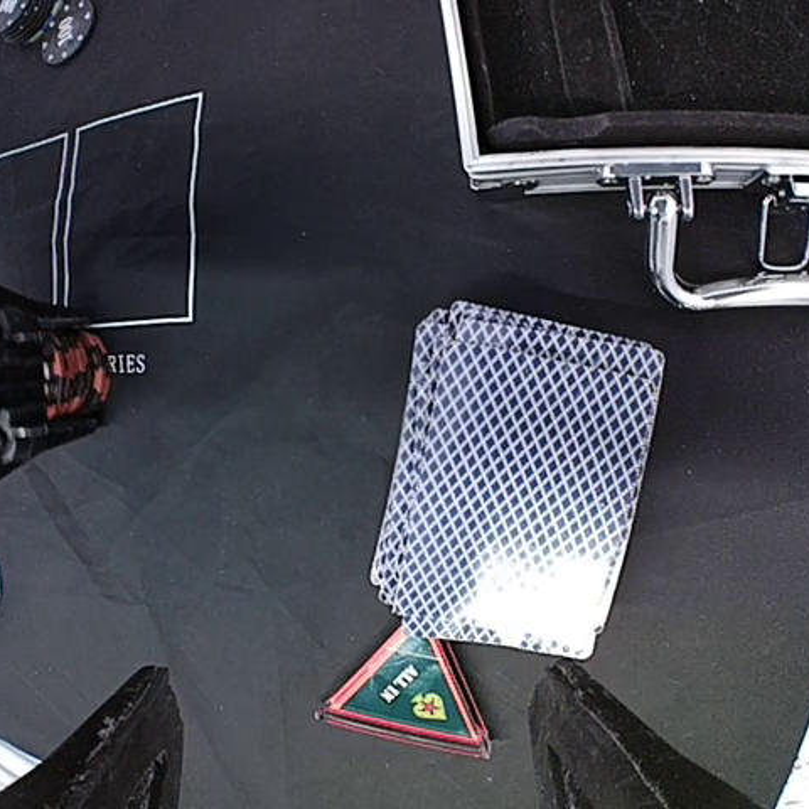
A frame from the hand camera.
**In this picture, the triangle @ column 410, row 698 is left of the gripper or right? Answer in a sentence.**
Compared with the jaws, the triangle @ column 410, row 698 is off to the right.

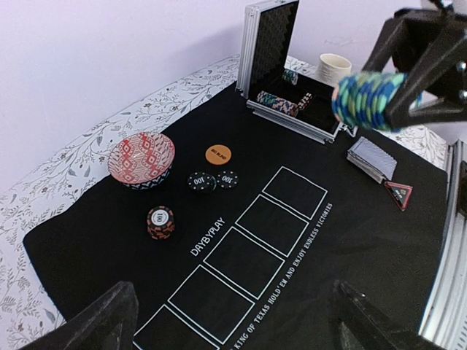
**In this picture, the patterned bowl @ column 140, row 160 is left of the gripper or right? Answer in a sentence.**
Compared with the jaws, the patterned bowl @ column 140, row 160 is off to the left.

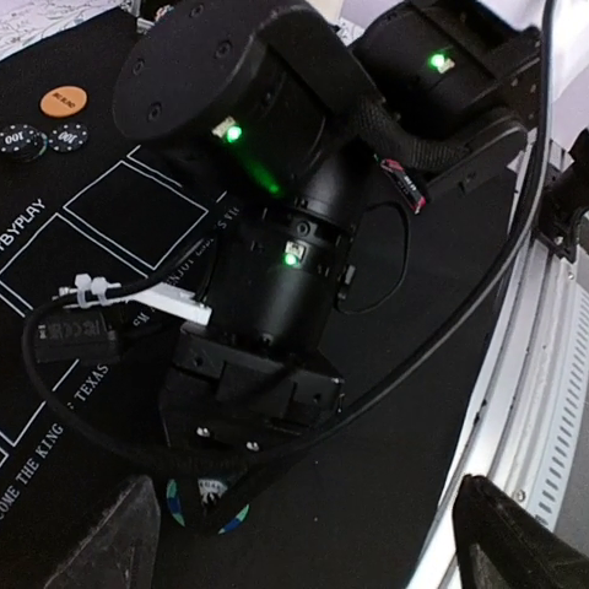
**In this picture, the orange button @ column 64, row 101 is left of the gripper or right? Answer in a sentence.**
Compared with the jaws, the orange button @ column 64, row 101 is off to the left.

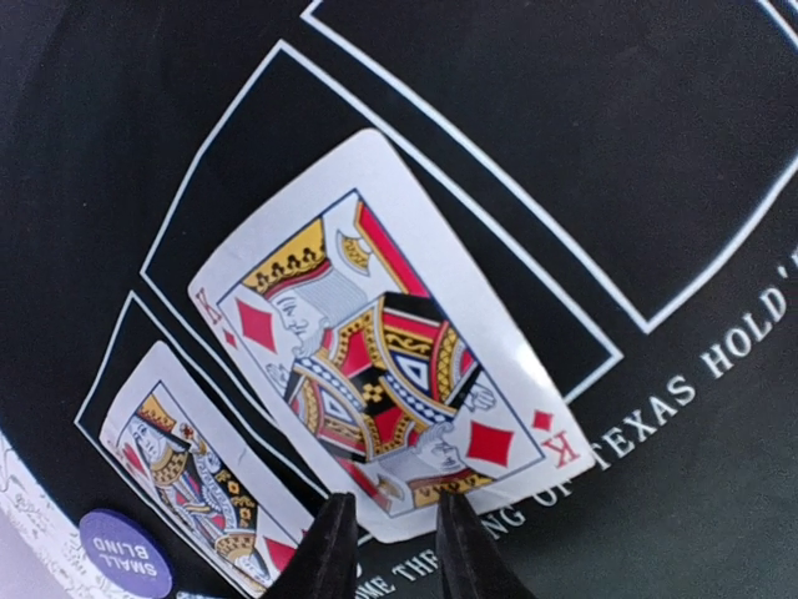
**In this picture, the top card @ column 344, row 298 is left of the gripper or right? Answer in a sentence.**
Compared with the jaws, the top card @ column 344, row 298 is off to the left.

